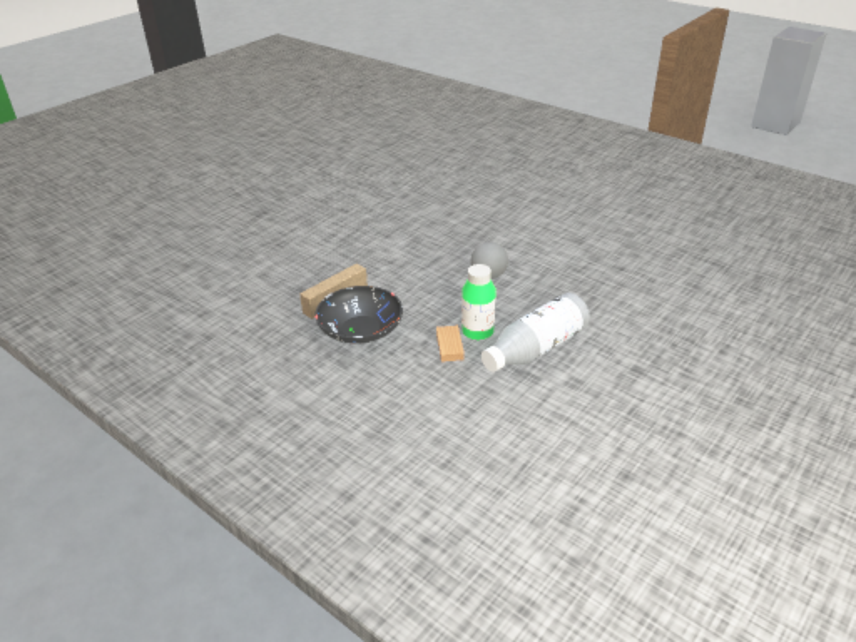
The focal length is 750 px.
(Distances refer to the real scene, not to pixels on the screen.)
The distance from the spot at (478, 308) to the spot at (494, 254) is 14.1 cm.
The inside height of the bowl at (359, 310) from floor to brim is 2.9 cm.
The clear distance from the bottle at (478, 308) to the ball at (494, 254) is 8.4 cm.
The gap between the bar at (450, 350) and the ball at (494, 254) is 11.9 cm.
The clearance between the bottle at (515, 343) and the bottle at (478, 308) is 3.2 cm.
